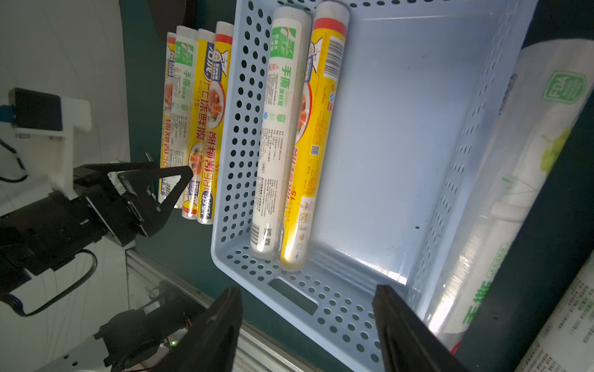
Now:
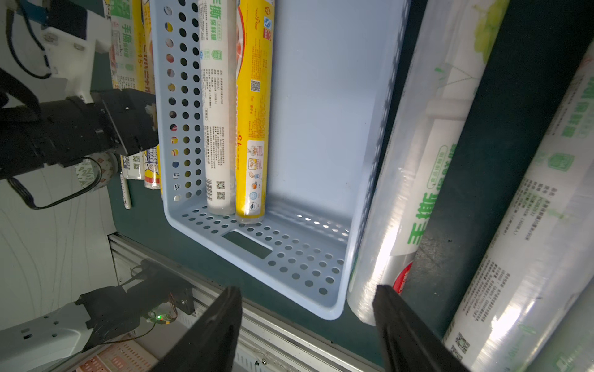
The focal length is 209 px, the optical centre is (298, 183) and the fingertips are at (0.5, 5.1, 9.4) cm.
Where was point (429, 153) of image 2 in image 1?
[490, 248]
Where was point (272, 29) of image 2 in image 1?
[334, 102]
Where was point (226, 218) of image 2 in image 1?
[268, 262]
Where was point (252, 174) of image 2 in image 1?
[301, 227]
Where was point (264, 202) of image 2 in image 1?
[307, 251]
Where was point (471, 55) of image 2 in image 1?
[536, 173]
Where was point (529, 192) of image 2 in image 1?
[585, 297]
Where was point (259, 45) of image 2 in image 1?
[323, 116]
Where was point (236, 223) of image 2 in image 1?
[279, 269]
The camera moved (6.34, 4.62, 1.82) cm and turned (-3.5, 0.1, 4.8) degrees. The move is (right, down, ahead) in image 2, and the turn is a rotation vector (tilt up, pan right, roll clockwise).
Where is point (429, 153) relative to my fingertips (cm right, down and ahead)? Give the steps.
Match in image 1: (490, 248)
Lens distortion: small, but non-square pixels can throw off triangulation
Depth: about 15.7 cm
Right of the camera: about 9.8 cm
Down from the camera: about -2.1 cm
Offset = (right, down, depth) - fingertips = (9.8, -2.1, 15.7) - (0.5, 5.1, 9.4) = (9.3, -7.2, 6.3) cm
Between the fingers? no
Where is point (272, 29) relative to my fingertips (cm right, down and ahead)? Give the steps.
Match in image 1: (334, 102)
Lens distortion: small
Without the rotation = (334, 102) rotated by (3.5, -0.1, -4.8) degrees = (327, 84)
Parallax in x = 327 - 272 = 55 px
Pixels from centre = 327 - 298 = 29 px
Depth = (focal length * move right - pixels from centre * move ahead) / parallax = (209 * 6.34 - 29 * 1.82) / 55 = (1325.06 - 52.78) / 55 = 1272.28 / 55 = 23.1 cm
Right of the camera: about -2.9 cm
Down from the camera: about -15.9 cm
Offset = (right, down, depth) - fingertips = (-2.9, -15.9, 23.1) - (0.5, 5.1, 9.4) = (-3.4, -21.0, 13.7) cm
Between the fingers? no
